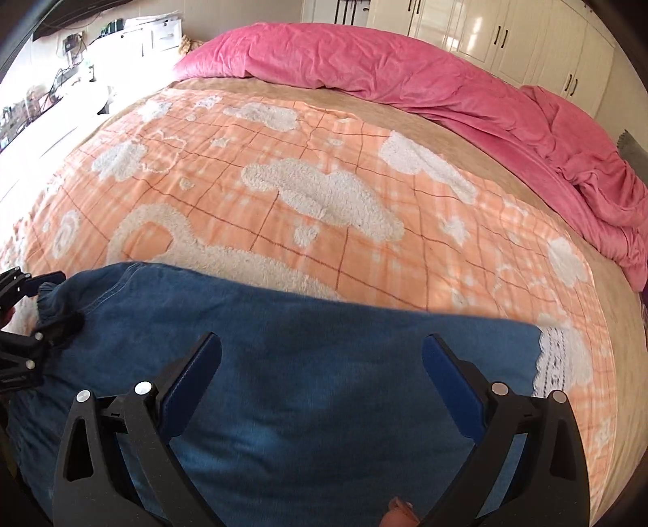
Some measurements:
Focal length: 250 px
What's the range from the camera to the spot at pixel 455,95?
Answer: 39.8cm
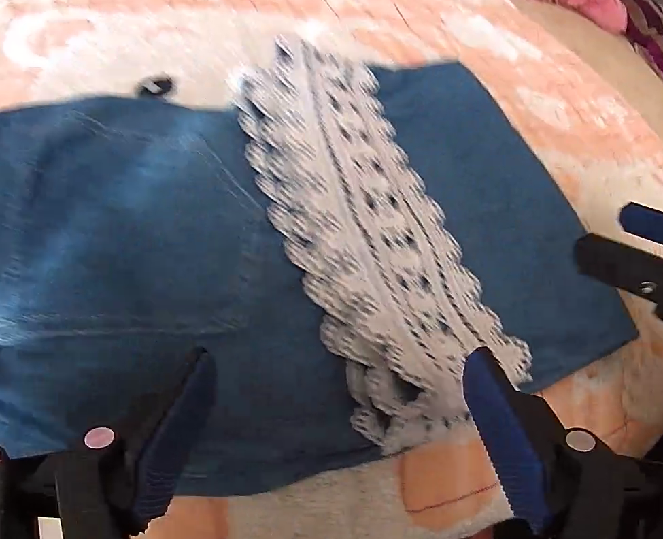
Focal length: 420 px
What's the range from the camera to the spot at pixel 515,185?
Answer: 22.5cm
